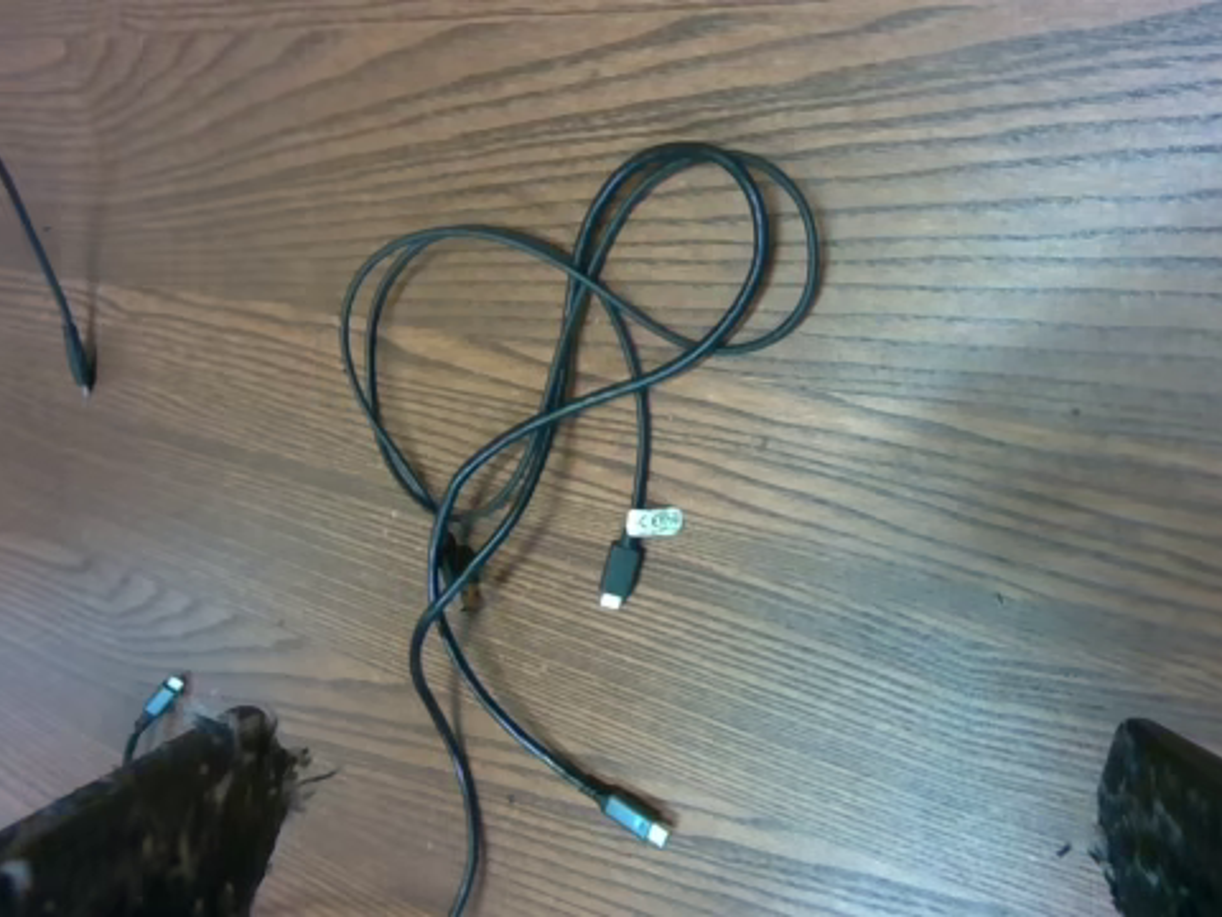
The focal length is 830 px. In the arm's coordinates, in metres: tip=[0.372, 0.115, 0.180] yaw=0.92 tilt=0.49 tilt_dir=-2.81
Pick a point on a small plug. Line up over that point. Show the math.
Small plug: pixel (625, 559)
Going straight down, the gripper lands at: (946, 477)
Offset right in the image ≈ -0.116 m
Offset up in the image ≈ -0.041 m
Image right, in the arm's axes = (cos(yaw), sin(yaw)) = (cos(0.92), sin(0.92)) = (0.606, 0.796)
Image up, in the arm's axes = (-sin(yaw), cos(yaw)) = (-0.796, 0.606)
Move = offset right × image right + offset up × image up = -0.116 × (0.606, 0.796) + (-0.041) × (-0.796, 0.606) = (-0.038, -0.117) m
Target = tip + move = (0.372, 0.115) + (-0.038, -0.117) = (0.334, -0.002) m
Length of the move = √((-0.038)² + (-0.117)²) = 0.123 m
Already lined up (within 0.02 m)? 0.123 ≥ 0.02, so no
